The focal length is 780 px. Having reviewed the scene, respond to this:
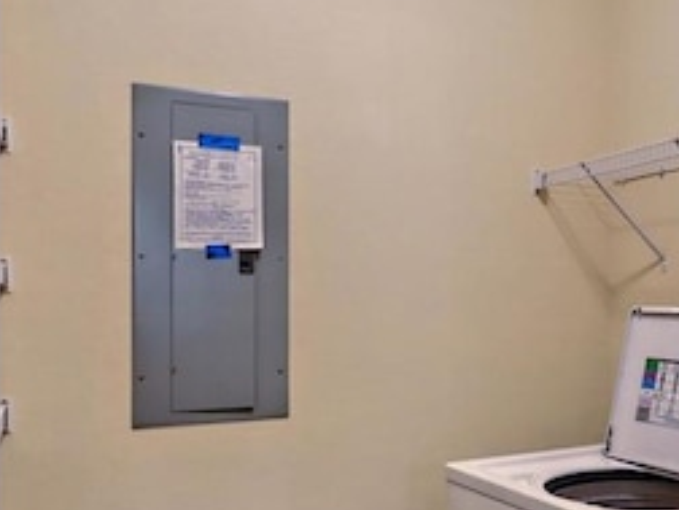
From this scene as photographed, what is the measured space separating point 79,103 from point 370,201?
2.45ft

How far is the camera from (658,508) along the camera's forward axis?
156 centimetres

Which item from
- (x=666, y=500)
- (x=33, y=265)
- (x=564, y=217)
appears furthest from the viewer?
(x=564, y=217)

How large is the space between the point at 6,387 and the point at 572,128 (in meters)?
1.74

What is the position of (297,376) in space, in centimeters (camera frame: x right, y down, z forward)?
(-10, 33, 217)

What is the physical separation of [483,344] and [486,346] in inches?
0.5

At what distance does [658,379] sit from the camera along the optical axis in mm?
1846

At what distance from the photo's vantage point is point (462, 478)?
174 cm

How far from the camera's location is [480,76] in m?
2.39

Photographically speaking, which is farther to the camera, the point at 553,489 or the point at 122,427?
the point at 122,427

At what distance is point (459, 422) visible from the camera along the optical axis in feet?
7.53

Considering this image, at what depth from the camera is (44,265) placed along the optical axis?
202 centimetres

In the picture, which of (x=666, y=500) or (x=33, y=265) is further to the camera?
(x=33, y=265)

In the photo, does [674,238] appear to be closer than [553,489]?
No

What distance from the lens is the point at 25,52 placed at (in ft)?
6.71

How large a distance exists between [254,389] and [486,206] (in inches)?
34.2

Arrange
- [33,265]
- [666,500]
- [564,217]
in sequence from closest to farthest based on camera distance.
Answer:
[666,500]
[33,265]
[564,217]

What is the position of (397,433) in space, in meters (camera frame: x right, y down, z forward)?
(0.18, 0.51, 2.23)

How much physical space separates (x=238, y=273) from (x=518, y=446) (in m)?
0.99

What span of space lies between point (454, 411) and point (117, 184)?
3.58ft

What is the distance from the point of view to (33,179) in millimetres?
2035

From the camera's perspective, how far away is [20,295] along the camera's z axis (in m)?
2.00

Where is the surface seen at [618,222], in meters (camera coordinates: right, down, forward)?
(0.92, -0.11, 2.45)
